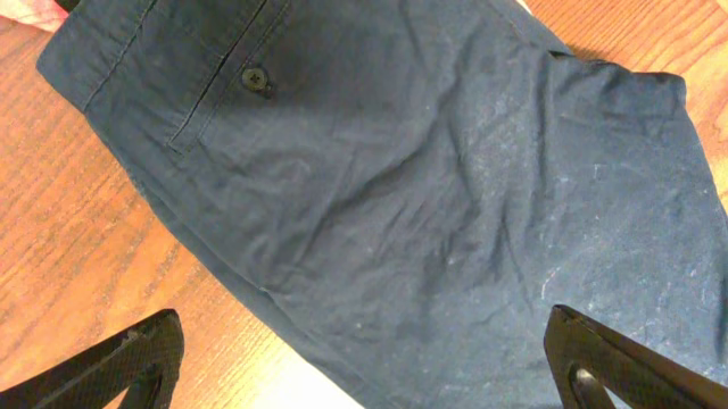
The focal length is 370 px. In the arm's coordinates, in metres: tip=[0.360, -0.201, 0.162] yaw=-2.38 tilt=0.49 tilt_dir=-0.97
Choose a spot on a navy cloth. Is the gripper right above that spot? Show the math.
Navy cloth: at (423, 180)
Where the gripper would land: (342, 267)
Gap right in the image ≈ 0.053 m
Gap up in the image ≈ 0.059 m
Image right, in the arm's axes = (cos(yaw), sin(yaw)) = (cos(-2.38), sin(-2.38)) = (-0.724, -0.690)
Image up, in the arm's axes = (-sin(yaw), cos(yaw)) = (0.690, -0.724)
Move = gap right × image right + gap up × image up = 0.053 × (-0.724, -0.690) + 0.059 × (0.690, -0.724) = (0.002, -0.079) m
New position = tip + move = (0.360, -0.201) + (0.002, -0.079) = (0.362, -0.280) m
Length of the move = √(0.002² + (-0.079)²) = 0.079 m
Lined up (within 0.02 m)? 0.079 ≥ 0.02, so no
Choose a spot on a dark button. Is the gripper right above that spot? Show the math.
Dark button: at (254, 74)
Where the gripper would land: (342, 267)
Gap right in the image ≈ -0.058 m
Gap up in the image ≈ 0.125 m
Image right, in the arm's axes = (cos(yaw), sin(yaw)) = (cos(-2.38), sin(-2.38)) = (-0.724, -0.690)
Image up, in the arm's axes = (-sin(yaw), cos(yaw)) = (0.690, -0.724)
Move = gap right × image right + gap up × image up = -0.058 × (-0.724, -0.690) + 0.125 × (0.690, -0.724) = (0.128, -0.050) m
New position = tip + move = (0.360, -0.201) + (0.128, -0.050) = (0.488, -0.251) m
Length of the move = √(0.128² + (-0.050)²) = 0.137 m
Lined up (within 0.02 m)? 0.137 ≥ 0.02, so no
